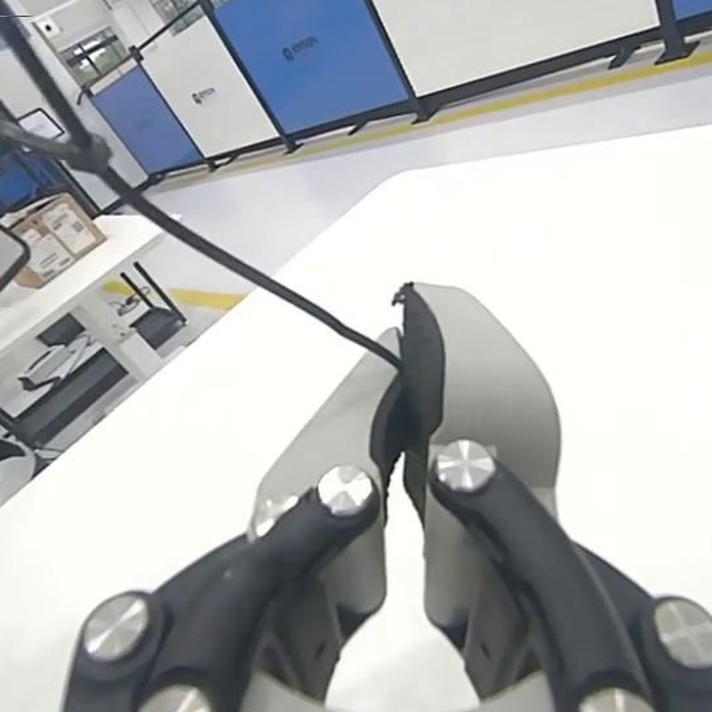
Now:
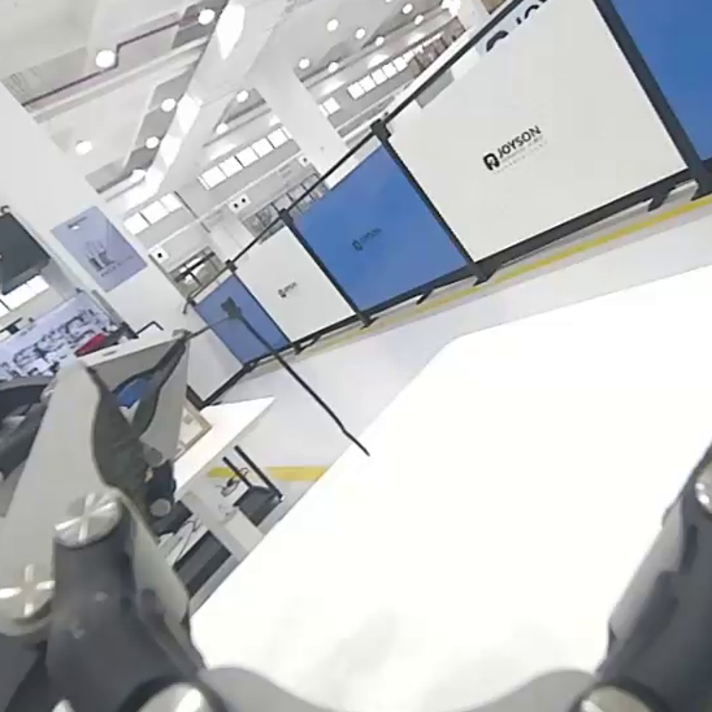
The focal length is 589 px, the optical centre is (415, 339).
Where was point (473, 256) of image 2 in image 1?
[416, 90]
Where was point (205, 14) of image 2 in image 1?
out of view
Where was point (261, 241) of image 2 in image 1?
[174, 29]
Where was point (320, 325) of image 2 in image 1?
[238, 143]
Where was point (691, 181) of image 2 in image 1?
[660, 42]
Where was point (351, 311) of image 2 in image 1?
[275, 132]
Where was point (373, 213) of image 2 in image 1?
[309, 17]
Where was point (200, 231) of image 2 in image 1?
[100, 6]
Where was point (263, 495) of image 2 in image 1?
[165, 318]
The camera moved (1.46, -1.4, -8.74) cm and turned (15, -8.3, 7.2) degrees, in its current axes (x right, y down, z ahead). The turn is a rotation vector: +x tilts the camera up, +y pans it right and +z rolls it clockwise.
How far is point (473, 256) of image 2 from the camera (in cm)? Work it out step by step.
In image 1: (416, 90)
Lens distortion: small
With the camera's turn undone = (416, 90) rotated by (-15, 8.3, -7.2) degrees = (479, 252)
Parallax in x = 479 - 473 = 6 px, too small to triangulate
Estimated depth ≈ 341.1 cm
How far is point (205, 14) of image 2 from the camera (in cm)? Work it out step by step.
In image 1: out of view, so can't triangulate
Estimated depth ≈ 634.6 cm
